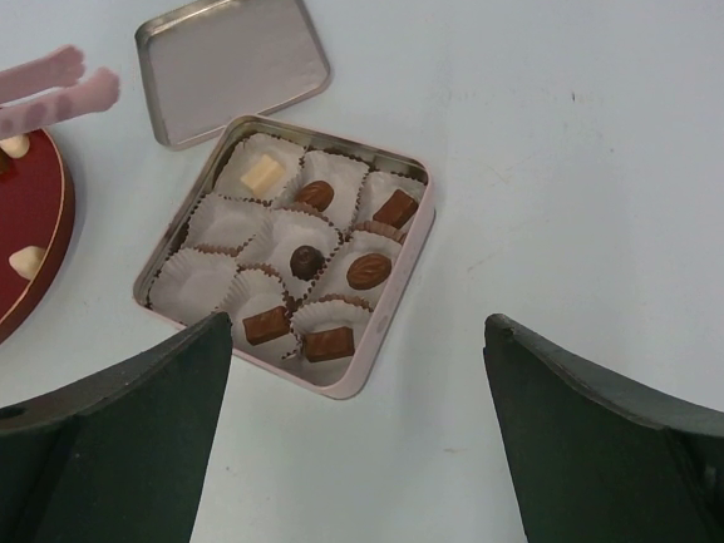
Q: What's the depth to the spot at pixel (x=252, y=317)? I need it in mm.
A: It's about 378 millimeters away.
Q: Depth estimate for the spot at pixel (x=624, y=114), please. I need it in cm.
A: It's about 40.3 centimeters away.
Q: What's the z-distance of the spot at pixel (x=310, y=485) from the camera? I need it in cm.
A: The camera is 34.3 centimeters from the spot at pixel (x=310, y=485).
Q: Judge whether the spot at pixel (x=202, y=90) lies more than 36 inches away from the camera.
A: No.
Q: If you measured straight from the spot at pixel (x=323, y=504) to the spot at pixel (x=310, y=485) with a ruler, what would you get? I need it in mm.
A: Straight line: 15 millimeters.
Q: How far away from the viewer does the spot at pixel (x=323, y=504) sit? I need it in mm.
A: Depth: 337 millimeters.
